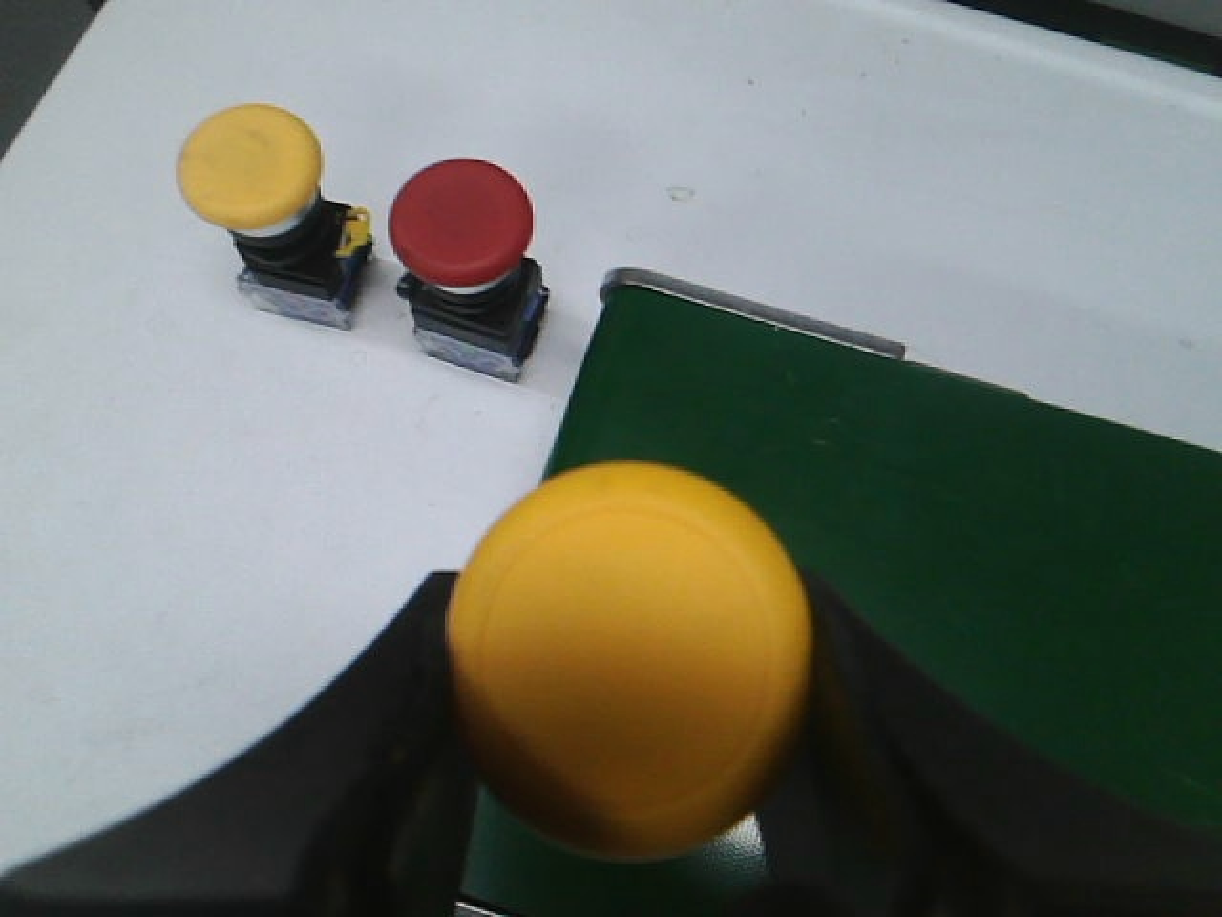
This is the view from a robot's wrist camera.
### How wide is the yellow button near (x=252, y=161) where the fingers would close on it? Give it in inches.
1.5 in

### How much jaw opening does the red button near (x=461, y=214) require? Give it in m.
0.037 m

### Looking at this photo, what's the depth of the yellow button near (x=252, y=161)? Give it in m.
0.252 m

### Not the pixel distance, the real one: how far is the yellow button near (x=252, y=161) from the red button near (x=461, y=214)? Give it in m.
0.058 m

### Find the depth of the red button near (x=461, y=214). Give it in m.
0.248 m

